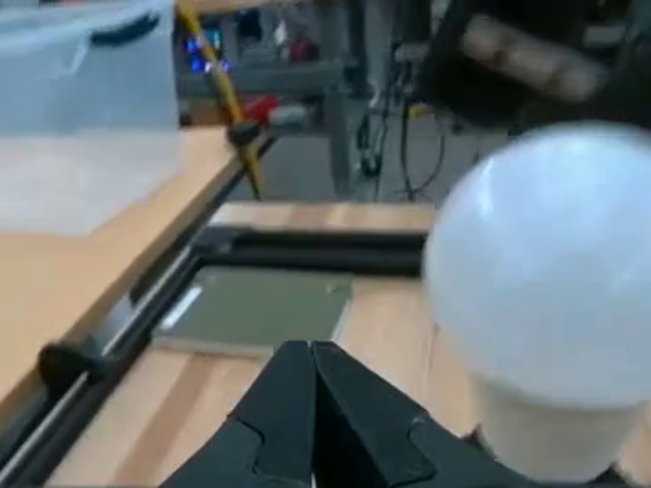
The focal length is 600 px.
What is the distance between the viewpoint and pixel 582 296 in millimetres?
135

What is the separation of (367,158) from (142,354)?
2.176 m

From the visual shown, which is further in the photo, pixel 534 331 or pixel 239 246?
pixel 239 246

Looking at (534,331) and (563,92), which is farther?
(563,92)

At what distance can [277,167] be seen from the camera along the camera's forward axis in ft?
9.368

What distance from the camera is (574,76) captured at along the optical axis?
0.206 metres

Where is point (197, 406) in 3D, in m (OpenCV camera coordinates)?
(-0.108, 0.136, 0.484)

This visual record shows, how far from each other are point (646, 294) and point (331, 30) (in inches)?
103.50

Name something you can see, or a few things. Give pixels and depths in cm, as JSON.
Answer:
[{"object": "bulb", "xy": [582, 288], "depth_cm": 13.5}]

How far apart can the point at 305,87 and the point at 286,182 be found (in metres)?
0.452

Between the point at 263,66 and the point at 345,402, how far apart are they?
8.246 feet

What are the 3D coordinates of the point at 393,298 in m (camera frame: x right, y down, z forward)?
(0.065, 0.054, 0.602)

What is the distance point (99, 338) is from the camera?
1.909ft

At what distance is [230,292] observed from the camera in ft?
2.021

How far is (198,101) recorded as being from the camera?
219.5cm

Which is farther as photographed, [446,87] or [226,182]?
[226,182]

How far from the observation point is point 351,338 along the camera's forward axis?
549 millimetres

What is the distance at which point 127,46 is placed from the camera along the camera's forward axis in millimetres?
737
